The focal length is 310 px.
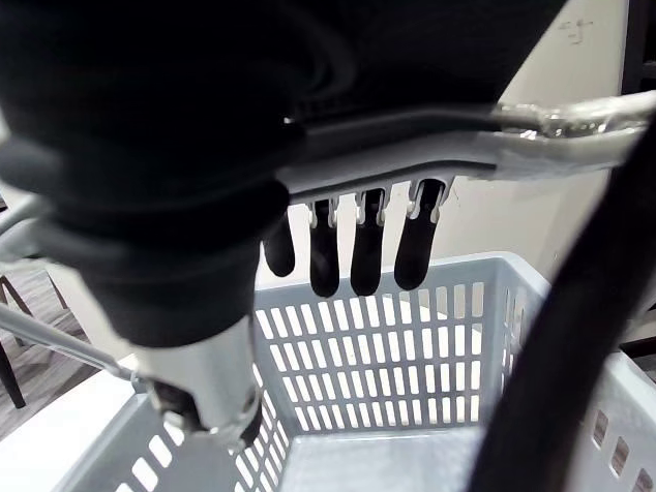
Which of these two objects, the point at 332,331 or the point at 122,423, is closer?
the point at 122,423

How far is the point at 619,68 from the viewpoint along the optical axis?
532mm

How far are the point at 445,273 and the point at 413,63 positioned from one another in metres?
0.231

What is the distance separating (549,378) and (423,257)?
6.2 cm

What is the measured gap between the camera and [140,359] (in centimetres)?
6.7

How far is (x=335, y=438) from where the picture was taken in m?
0.326

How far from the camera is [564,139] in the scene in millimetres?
73

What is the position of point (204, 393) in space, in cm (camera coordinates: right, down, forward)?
(-2.9, 3.5, 7.3)

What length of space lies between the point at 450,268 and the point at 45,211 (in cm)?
26.4

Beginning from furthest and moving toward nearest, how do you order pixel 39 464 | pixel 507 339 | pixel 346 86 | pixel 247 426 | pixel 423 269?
pixel 39 464
pixel 507 339
pixel 423 269
pixel 247 426
pixel 346 86

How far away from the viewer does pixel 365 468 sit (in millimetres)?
294

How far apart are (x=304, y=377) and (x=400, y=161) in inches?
11.08

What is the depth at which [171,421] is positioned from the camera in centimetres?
7.5

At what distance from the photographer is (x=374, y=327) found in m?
0.292

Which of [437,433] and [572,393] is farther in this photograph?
[437,433]

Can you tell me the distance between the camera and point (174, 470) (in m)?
0.182

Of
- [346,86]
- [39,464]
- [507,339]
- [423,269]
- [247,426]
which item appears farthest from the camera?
[39,464]

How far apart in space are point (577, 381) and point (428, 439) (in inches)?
10.31

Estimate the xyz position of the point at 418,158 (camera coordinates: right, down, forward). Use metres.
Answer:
(0.021, -0.021, 0.075)

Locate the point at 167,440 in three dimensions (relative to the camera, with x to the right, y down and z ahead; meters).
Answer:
(-0.097, 0.117, 0.181)

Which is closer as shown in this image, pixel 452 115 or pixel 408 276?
pixel 452 115

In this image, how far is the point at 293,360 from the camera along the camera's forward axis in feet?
1.009

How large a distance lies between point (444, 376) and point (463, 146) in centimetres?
28.5
